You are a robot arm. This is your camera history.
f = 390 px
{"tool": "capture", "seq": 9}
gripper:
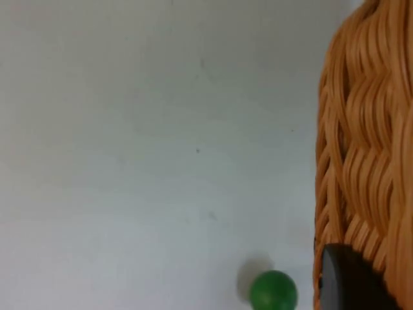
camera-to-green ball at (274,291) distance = 0.353 m
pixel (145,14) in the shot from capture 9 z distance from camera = 0.294 m
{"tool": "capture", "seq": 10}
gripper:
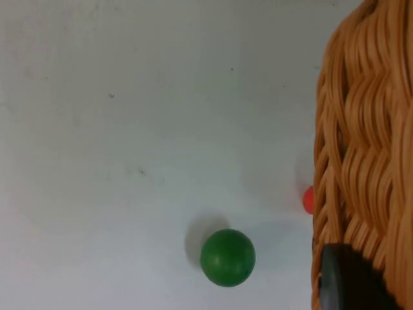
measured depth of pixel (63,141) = 0.273 m
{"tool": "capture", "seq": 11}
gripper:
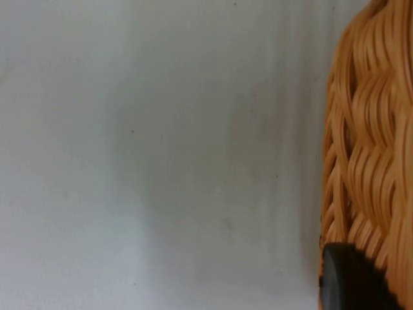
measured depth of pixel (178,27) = 0.145 m
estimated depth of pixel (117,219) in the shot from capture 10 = 0.294 m
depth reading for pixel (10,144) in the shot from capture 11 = 0.130 m
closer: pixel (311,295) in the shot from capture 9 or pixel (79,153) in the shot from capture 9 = Pixel (79,153) in the shot from capture 9
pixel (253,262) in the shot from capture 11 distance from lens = 0.176 m
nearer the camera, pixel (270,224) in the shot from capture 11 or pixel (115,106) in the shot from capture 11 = Pixel (115,106) in the shot from capture 11
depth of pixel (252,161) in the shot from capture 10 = 0.347 m
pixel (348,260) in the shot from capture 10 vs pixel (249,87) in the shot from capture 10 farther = Pixel (249,87) in the shot from capture 10
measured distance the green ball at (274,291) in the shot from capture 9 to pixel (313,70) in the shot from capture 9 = 0.211 m
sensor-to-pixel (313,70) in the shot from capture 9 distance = 0.385 m
